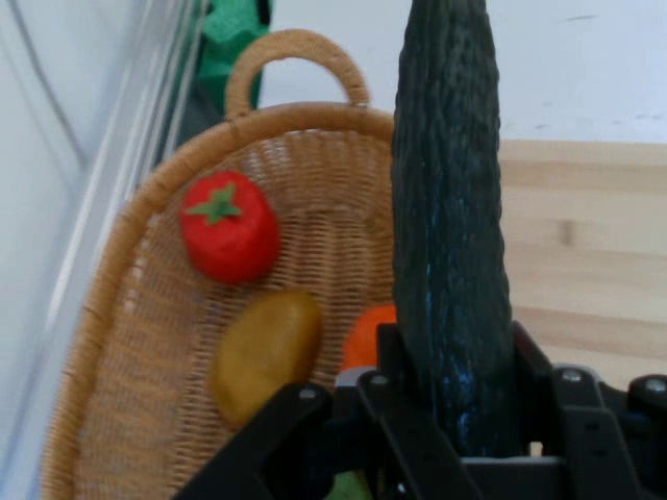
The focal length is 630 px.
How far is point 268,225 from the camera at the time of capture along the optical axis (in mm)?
430

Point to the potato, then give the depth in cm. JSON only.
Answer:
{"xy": [267, 351], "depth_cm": 37.6}

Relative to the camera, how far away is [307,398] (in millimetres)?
132

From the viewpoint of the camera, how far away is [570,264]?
1.384 feet

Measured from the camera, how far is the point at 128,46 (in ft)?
2.286

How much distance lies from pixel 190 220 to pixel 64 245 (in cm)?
21.8

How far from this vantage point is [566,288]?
415 millimetres

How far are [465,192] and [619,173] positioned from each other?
0.335 m

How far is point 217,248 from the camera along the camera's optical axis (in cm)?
41.6

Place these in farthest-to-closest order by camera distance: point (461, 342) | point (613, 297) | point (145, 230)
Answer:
1. point (145, 230)
2. point (613, 297)
3. point (461, 342)

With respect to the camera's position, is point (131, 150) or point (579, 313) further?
point (131, 150)

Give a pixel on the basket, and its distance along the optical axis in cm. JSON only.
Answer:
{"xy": [136, 311], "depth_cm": 43.9}

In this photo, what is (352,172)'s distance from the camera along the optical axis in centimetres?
47.4

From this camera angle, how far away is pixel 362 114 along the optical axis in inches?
16.97

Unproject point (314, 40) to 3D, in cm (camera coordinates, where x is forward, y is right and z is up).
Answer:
(41.2, -1.3, 13.7)

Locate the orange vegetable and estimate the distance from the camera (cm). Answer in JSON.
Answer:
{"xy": [368, 335], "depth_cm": 35.1}

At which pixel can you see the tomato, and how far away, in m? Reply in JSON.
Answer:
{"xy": [227, 226], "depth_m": 0.418}

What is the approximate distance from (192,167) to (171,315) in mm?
108

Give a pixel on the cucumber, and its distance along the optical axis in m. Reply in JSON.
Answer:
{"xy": [449, 228], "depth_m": 0.154}

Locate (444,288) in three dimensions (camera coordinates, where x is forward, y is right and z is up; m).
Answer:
(0.151, 0.027, -0.009)

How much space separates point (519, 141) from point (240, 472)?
41.9cm

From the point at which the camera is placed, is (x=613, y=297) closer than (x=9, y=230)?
Yes
